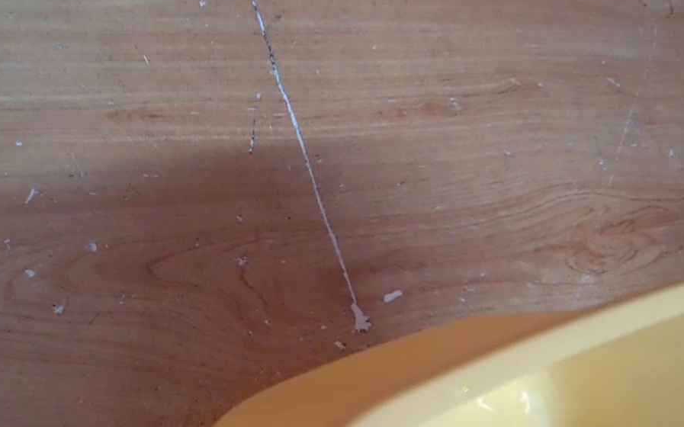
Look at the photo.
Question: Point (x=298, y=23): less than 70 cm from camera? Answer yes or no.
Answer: Yes.

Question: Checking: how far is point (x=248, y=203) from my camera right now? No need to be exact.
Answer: Approx. 24 cm.

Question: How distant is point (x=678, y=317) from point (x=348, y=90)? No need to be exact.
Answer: Approx. 18 cm.

